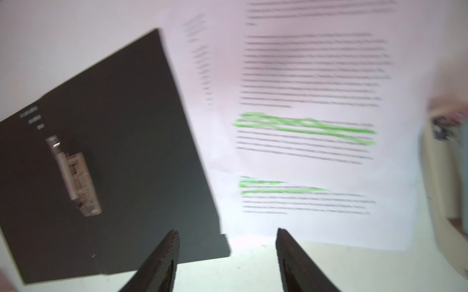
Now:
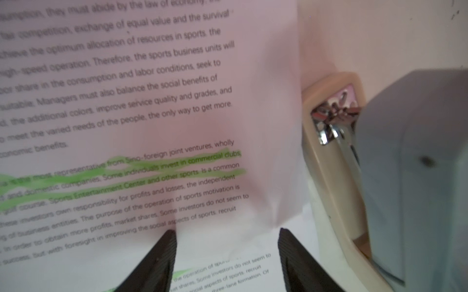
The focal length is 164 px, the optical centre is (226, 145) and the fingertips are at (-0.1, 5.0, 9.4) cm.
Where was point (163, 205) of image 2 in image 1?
[320, 147]
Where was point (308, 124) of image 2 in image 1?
[428, 126]
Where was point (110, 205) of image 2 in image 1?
[297, 139]
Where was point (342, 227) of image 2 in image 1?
[440, 206]
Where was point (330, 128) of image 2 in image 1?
[445, 131]
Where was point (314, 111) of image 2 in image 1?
[434, 120]
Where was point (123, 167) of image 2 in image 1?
[309, 123]
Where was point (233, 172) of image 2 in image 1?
[366, 142]
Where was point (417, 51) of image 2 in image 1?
out of view
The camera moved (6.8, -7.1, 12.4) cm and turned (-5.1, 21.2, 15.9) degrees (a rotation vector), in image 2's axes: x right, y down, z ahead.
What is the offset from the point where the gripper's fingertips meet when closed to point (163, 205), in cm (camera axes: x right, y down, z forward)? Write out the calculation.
In image 1: (320, 147)
Lens distortion: small
Without the rotation = (320, 147) rotated by (5.1, -21.2, -15.9) degrees = (247, 118)
Disparity in y = 118 − 205 = -87 px
Pixels from centre = 118 − 145 = -27 px
Depth = (focal length × move down − pixels from centre × move ahead) / disparity = (164 × (-7.1) − (-27) × 12.4) / (-87) = (-1164.4 − (-334.8)) / (-87) = -829.6 / (-87) = 9.5 cm
Right of the camera ≈ -3.6 cm
Down from the camera ≈ 3.2 cm
From the fingertips = (right, down, depth) − fingertips = (-3.6, 3.2, 9.5) − (-0.1, 5.0, 9.4) = (-3.5, -1.8, 0.1) cm
If I closed now, would that point be between the fingertips? maybe
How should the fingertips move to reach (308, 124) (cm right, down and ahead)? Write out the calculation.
In image 1: (428, 126)
Lens distortion: small
Without the rotation = (428, 126) rotated by (5.1, -21.2, -15.9) degrees = (312, 84)
Disparity in y = 84 − 124 = -40 px
Pixels from centre = 84 − 145 = -61 px
Depth = (focal length × move down − pixels from centre × move ahead) / disparity = (164 × (-7.1) − (-61) × 12.4) / (-40) = (-1164.4 − (-756.4)) / (-40) = -408 / (-40) = 10.2 cm
Right of the camera = (x − centre x) × depth / focal length = (308 − 226) × 10.2 / 164 = 5.1 cm
Down from the camera = (y − centre y) × depth / focal length = (124 − 145) × 10.2 / 164 = -1.3 cm
From the fingertips = (right, down, depth) − fingertips = (5.1, -1.3, 10.2) − (-0.1, 5.0, 9.4) = (5.2, -6.3, 0.8) cm
If I closed now, would that point be between the fingertips? no
